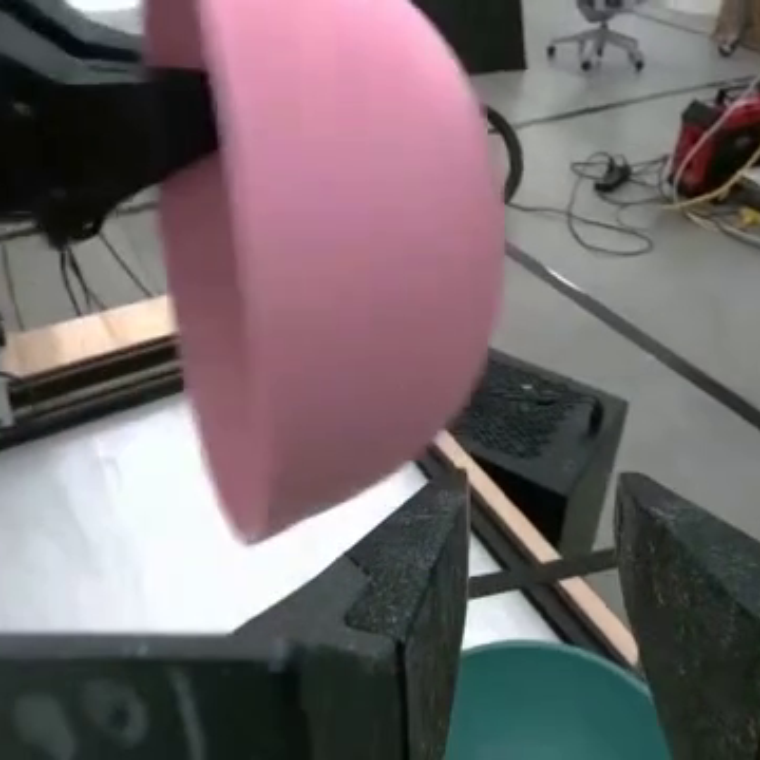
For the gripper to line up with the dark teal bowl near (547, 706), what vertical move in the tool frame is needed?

Down: 193 mm

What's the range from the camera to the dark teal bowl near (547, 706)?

314 mm

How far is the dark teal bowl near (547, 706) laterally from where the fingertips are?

Right: 20 mm

